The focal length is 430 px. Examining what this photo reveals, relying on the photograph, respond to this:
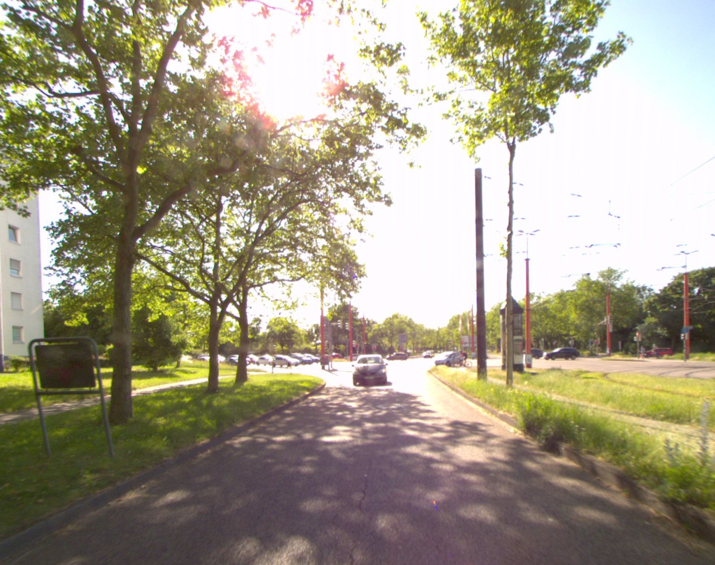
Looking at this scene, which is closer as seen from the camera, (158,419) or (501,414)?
(501,414)

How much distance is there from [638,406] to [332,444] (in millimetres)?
7275

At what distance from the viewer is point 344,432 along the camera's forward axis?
9036mm

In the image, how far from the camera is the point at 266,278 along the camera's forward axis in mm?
26393

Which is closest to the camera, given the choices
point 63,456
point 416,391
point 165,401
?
point 63,456

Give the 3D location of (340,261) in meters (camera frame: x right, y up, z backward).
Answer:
(-0.77, 1.00, -22.60)

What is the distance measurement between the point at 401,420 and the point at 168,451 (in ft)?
17.9

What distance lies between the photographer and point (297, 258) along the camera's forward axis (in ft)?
79.3

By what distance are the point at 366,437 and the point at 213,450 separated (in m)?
2.90

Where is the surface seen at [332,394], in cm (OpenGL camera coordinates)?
(-100, -481, -1793)

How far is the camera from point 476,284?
16.3m

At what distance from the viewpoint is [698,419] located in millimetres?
7242

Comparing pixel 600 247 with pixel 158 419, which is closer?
pixel 158 419

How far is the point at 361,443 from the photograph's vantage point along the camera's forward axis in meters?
7.67

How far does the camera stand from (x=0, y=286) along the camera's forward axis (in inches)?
1198

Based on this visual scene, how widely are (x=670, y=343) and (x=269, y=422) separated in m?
78.7

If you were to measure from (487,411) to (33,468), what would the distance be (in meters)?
9.11

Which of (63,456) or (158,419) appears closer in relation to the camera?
(63,456)

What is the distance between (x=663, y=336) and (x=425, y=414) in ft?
252

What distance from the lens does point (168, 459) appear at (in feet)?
20.7

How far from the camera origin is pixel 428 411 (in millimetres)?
11526

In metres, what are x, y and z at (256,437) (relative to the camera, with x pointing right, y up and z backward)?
(-2.11, -3.27, -8.75)

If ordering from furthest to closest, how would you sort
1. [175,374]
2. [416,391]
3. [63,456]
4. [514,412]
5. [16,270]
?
[16,270], [175,374], [416,391], [514,412], [63,456]
